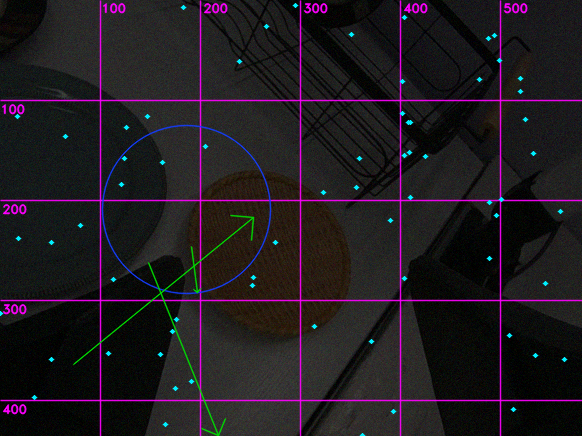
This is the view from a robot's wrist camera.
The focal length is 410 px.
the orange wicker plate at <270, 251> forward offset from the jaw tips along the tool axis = 15.2 cm
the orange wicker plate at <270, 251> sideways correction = Left by 3.6 cm
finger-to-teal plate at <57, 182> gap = 29.0 cm
